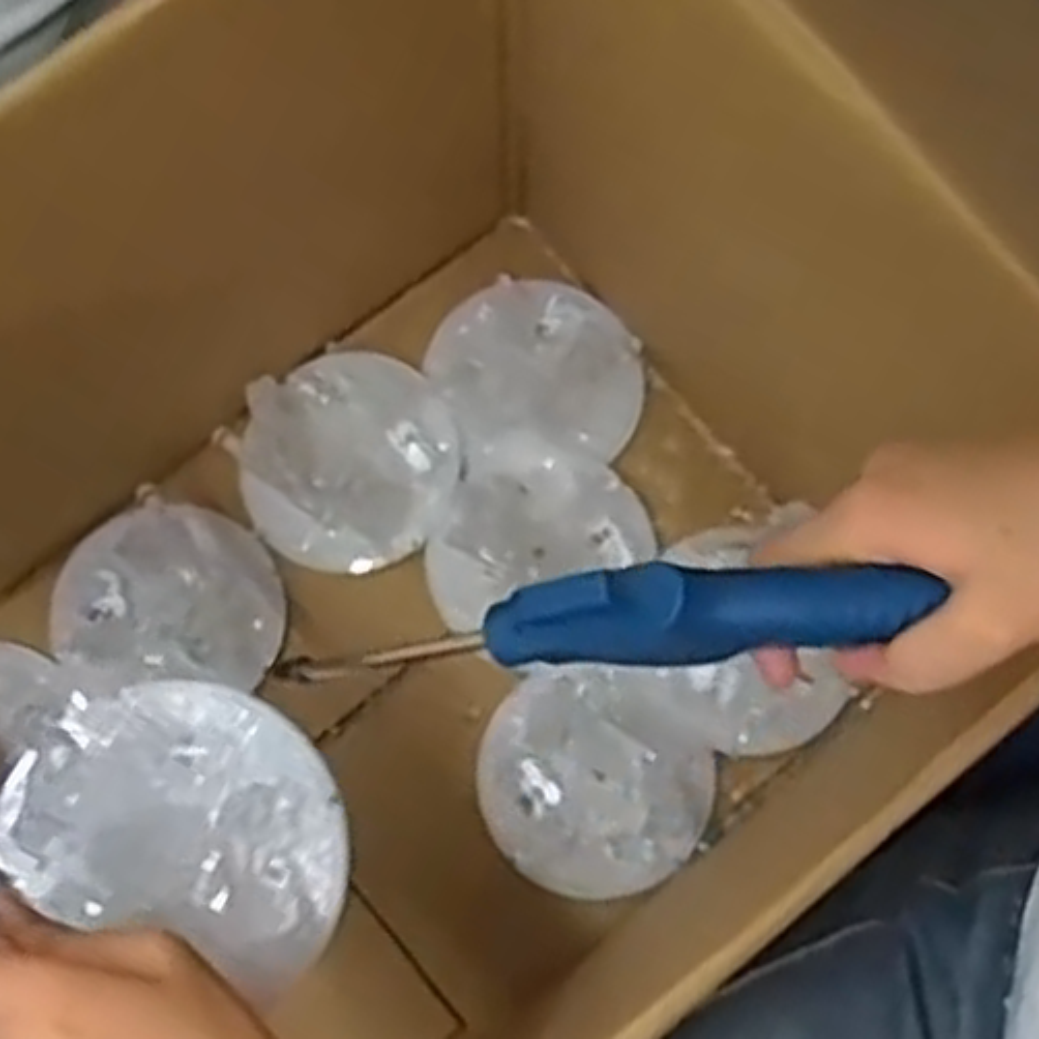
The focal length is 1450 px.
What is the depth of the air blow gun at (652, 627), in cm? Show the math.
Edge pixels: (287, 661), (892, 640)
Real size: about 17.2 cm
Size in pixels = sqrt((892 - 287)^2 + (661 - 640)^2) = 605 px
Depth = focal length * real size / size in pixels = 1450 * 17.2 / 605 = 41.2 cm
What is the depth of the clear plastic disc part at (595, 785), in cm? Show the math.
Edge pixels: (474, 783), (716, 783)
Real size: about 13.5 cm
Size in pixels = 716 - 474 = 242 px
Depth = focal length * real size / size in pixels = 1450 * 13.5 / 242 = 80.9 cm
